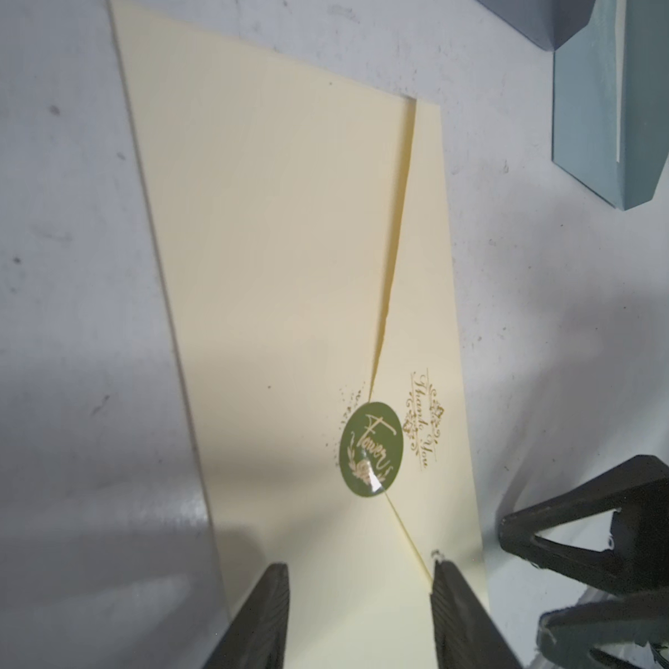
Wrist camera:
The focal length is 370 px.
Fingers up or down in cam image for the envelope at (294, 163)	up
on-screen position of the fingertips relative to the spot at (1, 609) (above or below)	above
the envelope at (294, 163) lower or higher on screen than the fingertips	higher
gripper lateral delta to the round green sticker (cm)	right by 1
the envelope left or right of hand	left
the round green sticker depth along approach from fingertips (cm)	4
